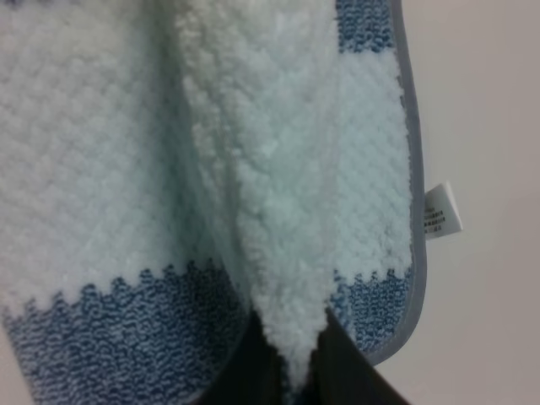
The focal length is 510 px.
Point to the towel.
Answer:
[270, 220]

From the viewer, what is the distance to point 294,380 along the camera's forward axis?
92 mm

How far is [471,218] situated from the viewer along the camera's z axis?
23.1 centimetres

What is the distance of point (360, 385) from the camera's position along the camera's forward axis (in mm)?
85

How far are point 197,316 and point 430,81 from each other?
5.40 inches

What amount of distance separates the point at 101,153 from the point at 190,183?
2.9 centimetres

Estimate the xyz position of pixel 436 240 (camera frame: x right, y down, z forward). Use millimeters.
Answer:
(75, 15, 229)

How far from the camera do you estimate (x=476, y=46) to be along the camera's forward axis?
222 millimetres

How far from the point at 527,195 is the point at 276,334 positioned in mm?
189

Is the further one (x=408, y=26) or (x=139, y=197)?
(x=408, y=26)

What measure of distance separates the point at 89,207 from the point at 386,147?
112 mm

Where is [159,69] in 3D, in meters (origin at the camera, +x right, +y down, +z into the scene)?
(-0.034, -0.043, 0.159)

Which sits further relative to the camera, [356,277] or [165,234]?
[356,277]

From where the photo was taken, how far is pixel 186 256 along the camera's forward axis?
167mm

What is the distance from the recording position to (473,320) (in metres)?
0.243

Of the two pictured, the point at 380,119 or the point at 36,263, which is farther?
the point at 380,119

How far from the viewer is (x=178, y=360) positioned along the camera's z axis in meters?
0.167

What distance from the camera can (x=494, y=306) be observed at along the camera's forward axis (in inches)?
9.66
